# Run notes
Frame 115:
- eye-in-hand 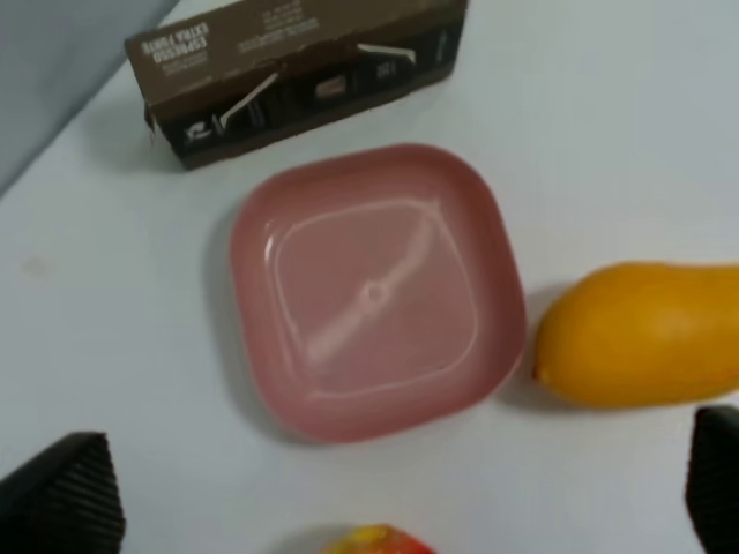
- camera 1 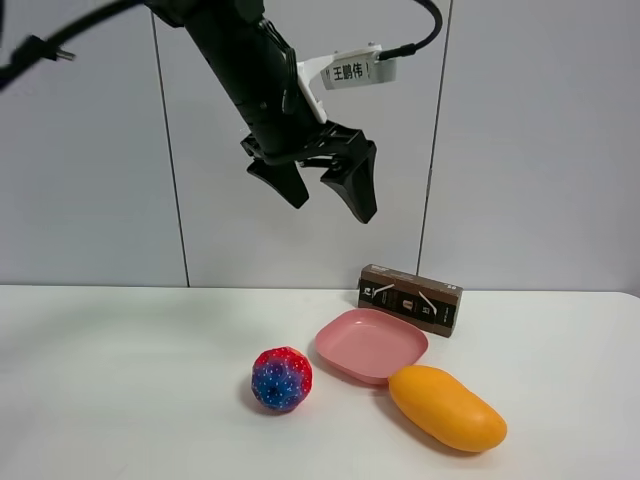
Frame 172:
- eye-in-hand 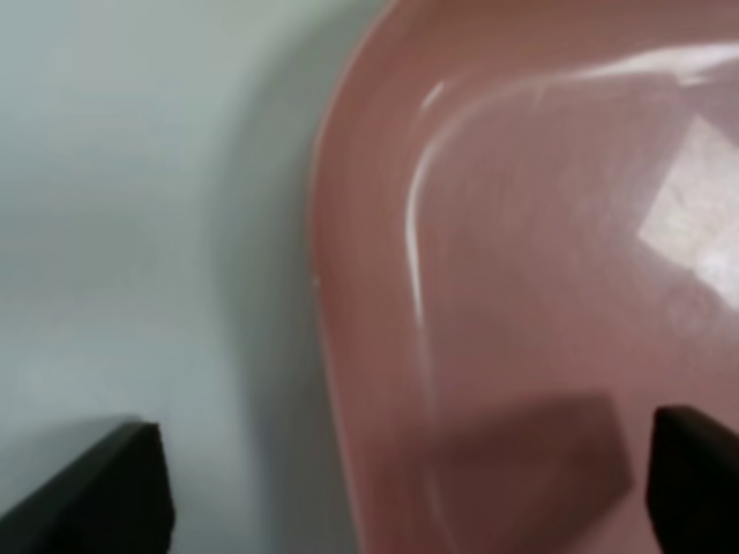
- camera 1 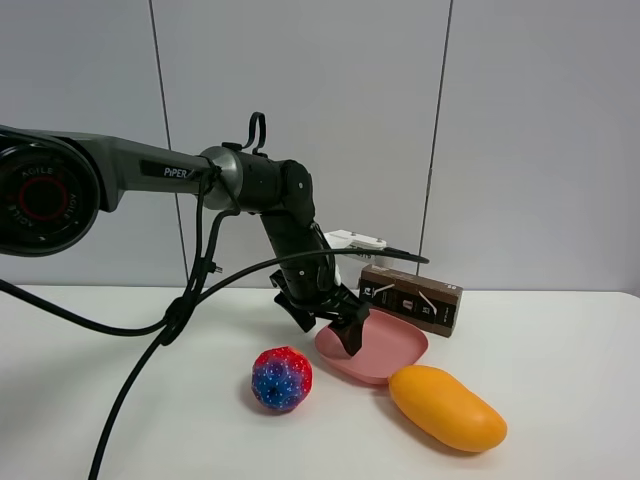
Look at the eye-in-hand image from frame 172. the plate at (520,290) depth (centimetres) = 13.1
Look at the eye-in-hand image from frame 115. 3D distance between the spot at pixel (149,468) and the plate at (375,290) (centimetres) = 12.6
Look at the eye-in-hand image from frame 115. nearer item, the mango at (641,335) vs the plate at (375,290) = mango
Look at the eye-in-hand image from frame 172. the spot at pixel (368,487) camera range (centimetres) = 12.6
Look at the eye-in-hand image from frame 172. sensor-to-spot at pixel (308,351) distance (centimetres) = 12.6
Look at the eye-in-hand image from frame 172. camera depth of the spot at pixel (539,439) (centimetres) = 13.1
